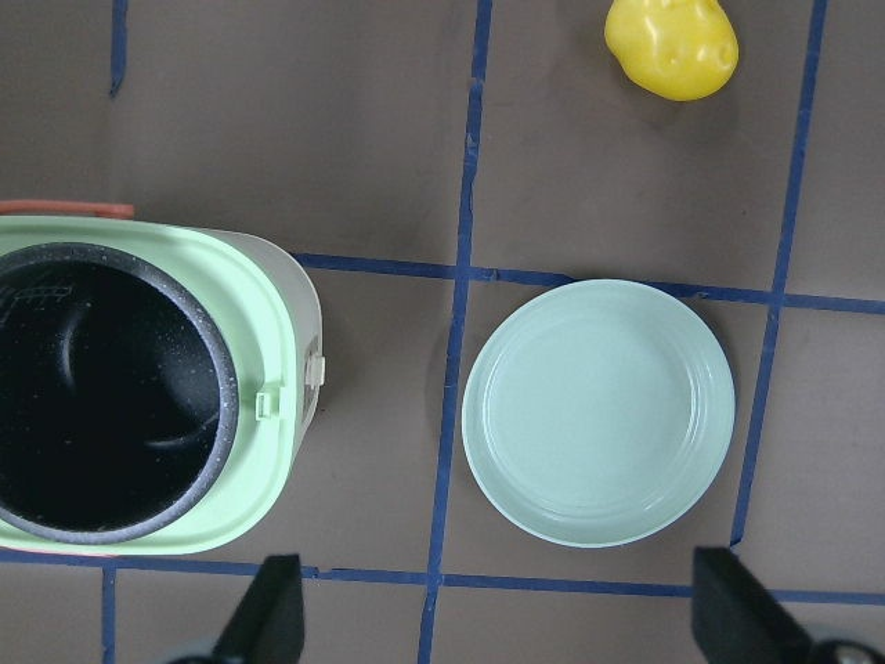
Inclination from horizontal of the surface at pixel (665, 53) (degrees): 25 deg
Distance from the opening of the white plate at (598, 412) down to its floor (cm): 1.3 centimeters
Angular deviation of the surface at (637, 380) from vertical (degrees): 88 deg
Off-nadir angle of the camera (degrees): 9 deg
